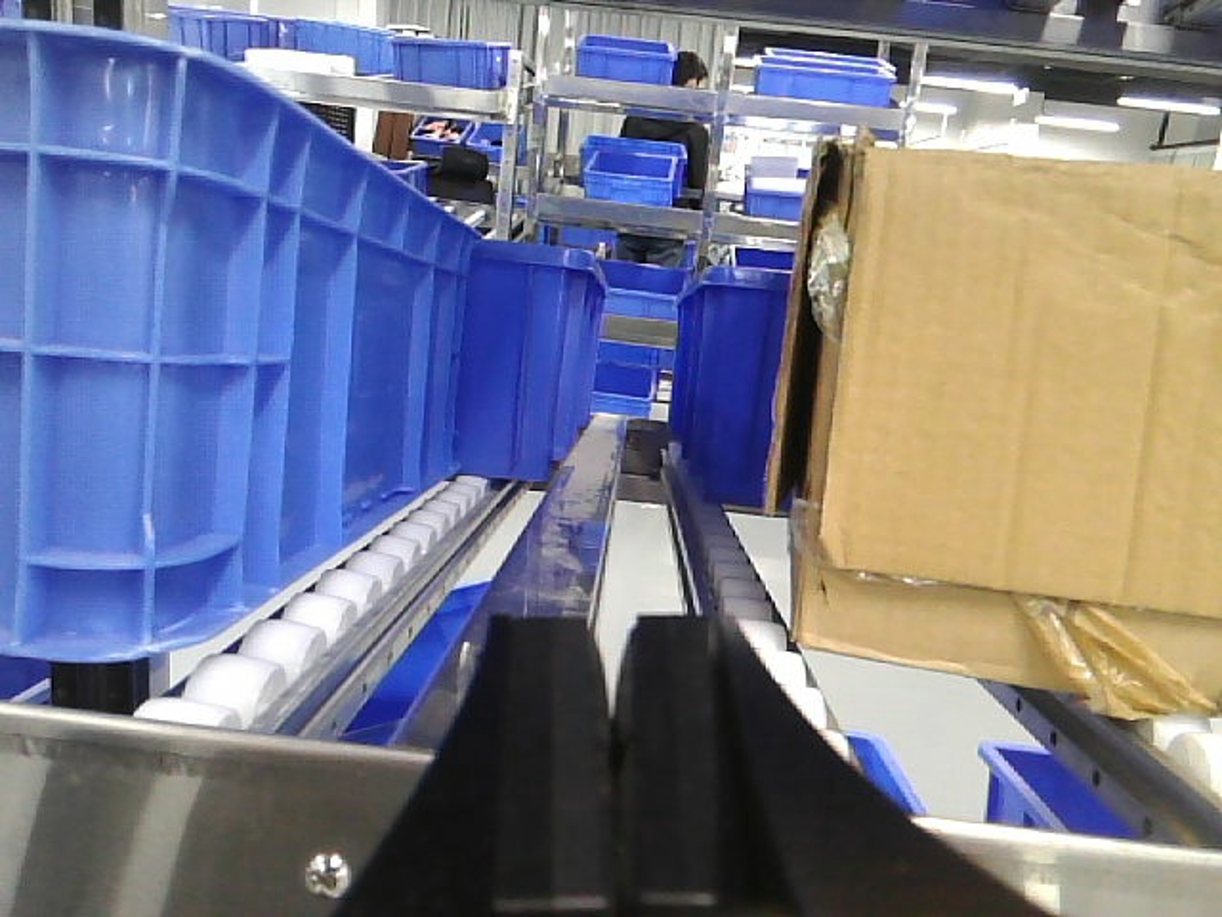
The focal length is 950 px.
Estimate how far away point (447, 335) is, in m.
0.58
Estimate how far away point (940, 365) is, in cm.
34.5
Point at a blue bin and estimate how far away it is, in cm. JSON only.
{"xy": [212, 344], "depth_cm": 27.4}
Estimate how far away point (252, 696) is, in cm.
27.7
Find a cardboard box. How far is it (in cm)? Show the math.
Pixel: (1012, 423)
Edges: (989, 678), (1025, 160)
Apparent span = sqrt((1025 - 989)^2 + (678 - 160)^2) = 519 px
Physical span: about 19.0 cm
Depth = focal length * physical span / apparent span = 950 * 19.0 / 519 = 34.8 cm
